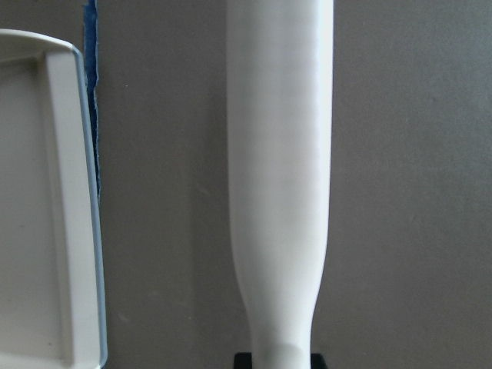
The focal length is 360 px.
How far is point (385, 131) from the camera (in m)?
0.245
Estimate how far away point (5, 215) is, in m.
0.255
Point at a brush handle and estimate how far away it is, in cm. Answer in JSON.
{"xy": [279, 38], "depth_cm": 11.2}
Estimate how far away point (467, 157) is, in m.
0.245
